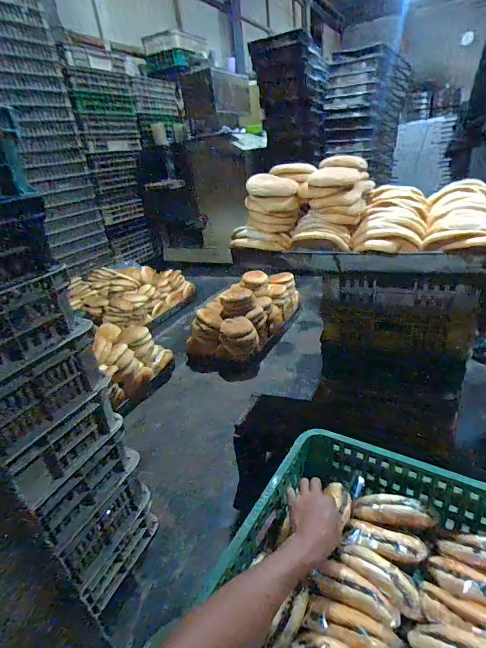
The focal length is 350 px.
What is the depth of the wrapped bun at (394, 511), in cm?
65.1
